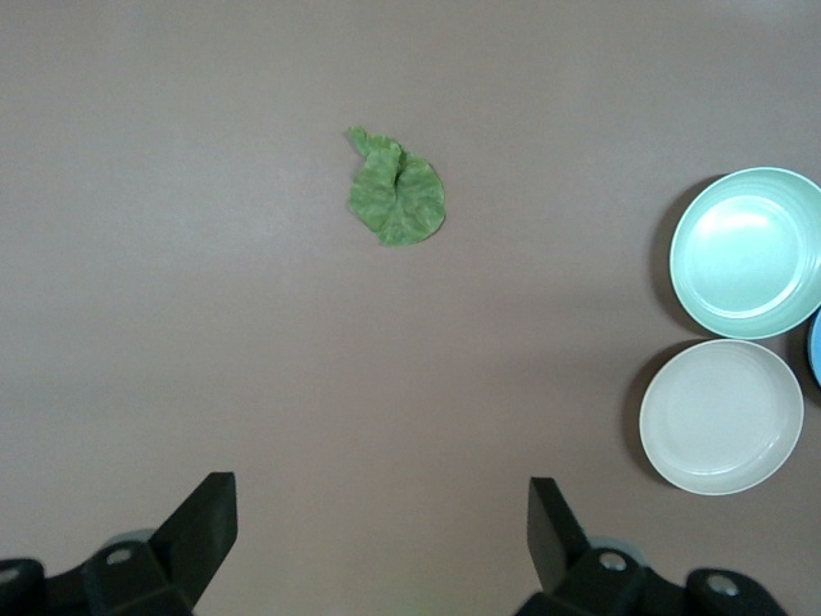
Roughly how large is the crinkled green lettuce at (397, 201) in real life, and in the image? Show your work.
Physical size ≈ 11.7 cm
Edges: (397, 143), (397, 245)
Size in the image = 245 - 143 = 102 px
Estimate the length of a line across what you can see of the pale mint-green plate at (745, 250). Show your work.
Physical size ≈ 19.5 cm
Edges: (745, 170), (745, 338)
Size in the image = 338 - 170 = 168 px
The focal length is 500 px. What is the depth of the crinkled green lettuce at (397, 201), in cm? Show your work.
Depth = focal length · physical size / size in the image = 500 · 11.7 / 102 = 57.4 cm
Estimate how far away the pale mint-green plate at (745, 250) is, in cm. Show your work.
Depth = focal length · physical size / size in the image = 500 · 19.5 / 168 = 58.0 cm
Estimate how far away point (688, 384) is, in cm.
61.2
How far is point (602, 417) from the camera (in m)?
0.626
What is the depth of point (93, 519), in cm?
65.2
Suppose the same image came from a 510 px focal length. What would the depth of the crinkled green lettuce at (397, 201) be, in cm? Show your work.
Depth = focal length · physical size / size in the image = 510 · 11.7 / 102 = 58.5 cm
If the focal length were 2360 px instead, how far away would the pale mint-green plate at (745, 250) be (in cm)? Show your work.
Depth = focal length · physical size / size in the image = 2360 · 19.5 / 168 = 273.9 cm
